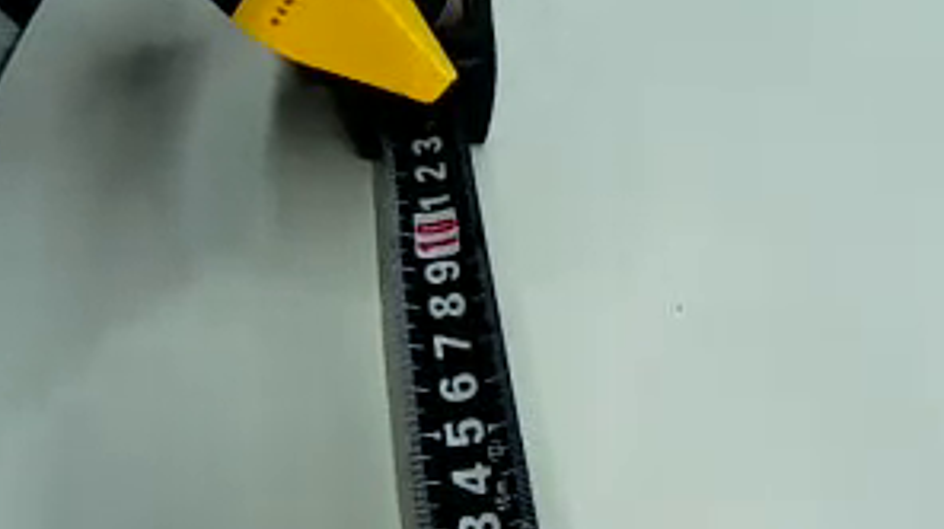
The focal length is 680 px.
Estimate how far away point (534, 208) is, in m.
0.18
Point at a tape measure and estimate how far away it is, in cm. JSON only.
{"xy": [470, 517], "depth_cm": 12.5}
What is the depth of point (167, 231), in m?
0.18
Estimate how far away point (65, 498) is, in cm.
14.3
